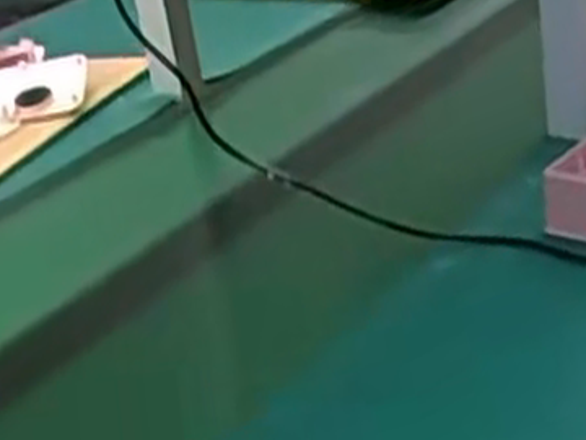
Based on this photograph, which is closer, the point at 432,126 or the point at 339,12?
the point at 432,126

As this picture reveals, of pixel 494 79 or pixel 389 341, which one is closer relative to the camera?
pixel 389 341

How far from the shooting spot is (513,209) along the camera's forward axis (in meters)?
0.997

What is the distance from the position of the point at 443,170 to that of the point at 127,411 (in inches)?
23.04

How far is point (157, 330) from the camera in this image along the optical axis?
0.889 metres

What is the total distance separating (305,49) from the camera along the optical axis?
1.387 metres

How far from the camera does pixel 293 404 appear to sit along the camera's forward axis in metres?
0.851

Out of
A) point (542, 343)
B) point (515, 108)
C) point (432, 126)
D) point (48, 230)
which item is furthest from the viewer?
point (515, 108)

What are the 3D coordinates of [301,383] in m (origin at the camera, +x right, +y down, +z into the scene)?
(0.006, 0.112, 0.853)

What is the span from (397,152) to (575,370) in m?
0.430

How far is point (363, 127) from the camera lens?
3.805 ft

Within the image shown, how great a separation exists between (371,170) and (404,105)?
0.070 metres

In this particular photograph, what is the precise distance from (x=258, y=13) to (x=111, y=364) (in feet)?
2.374

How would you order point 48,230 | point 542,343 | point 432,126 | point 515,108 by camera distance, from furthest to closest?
point 515,108, point 432,126, point 48,230, point 542,343

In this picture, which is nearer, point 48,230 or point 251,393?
point 251,393

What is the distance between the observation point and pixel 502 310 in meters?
0.863

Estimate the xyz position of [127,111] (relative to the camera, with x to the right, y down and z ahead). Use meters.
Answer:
(-0.160, -0.106, 1.234)

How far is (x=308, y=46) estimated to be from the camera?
1396 mm

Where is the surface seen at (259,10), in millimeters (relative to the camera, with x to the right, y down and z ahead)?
(-40, -253, 1516)

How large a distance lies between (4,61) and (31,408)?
57.0cm

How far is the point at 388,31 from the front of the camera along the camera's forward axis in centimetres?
140.8

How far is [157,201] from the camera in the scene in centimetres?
120.1

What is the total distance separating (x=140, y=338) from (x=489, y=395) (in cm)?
24.7
